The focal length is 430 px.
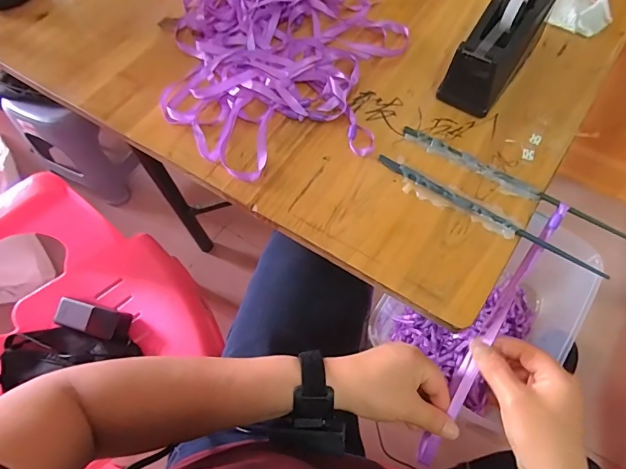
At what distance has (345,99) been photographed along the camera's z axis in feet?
1.575

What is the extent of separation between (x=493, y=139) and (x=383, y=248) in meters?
0.177

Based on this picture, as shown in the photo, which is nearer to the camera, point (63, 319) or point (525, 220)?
point (525, 220)

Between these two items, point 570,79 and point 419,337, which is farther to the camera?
point 419,337

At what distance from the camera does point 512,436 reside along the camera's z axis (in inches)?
13.00

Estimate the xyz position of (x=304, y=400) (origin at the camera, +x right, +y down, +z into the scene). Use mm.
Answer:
(-7, 144, 362)

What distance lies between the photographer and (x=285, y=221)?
42.2 centimetres

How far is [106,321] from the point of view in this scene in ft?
2.684

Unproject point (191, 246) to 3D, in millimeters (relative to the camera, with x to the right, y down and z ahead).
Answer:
(-367, 38, 1307)

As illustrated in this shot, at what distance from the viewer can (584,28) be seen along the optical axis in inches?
20.35

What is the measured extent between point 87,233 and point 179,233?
48.4 centimetres

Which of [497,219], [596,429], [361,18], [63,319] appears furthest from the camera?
[596,429]

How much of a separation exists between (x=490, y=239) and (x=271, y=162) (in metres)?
0.234

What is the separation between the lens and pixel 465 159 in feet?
1.432

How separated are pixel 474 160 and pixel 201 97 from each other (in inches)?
12.14

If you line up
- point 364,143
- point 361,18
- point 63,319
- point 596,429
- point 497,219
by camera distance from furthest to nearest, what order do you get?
point 596,429, point 63,319, point 361,18, point 364,143, point 497,219

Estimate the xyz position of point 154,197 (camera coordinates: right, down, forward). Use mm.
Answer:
(-485, -113, 1340)

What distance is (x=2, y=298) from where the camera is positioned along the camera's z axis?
1.254 m

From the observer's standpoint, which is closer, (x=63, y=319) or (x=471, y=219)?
(x=471, y=219)

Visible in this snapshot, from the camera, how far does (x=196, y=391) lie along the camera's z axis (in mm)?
345

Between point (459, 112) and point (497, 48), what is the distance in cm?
7.0

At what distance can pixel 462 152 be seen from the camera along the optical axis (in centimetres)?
44.1

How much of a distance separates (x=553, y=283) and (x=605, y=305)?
248 millimetres
